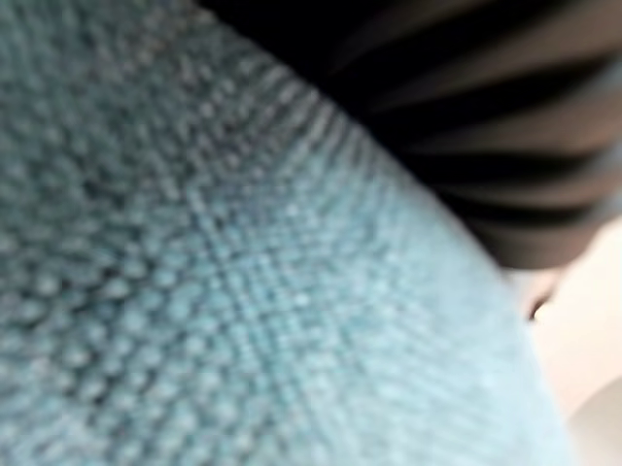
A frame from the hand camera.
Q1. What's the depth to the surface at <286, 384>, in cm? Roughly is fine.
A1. 8 centimetres

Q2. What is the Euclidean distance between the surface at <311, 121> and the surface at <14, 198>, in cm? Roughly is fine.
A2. 5 centimetres

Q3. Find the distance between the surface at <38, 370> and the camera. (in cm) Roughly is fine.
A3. 6 centimetres

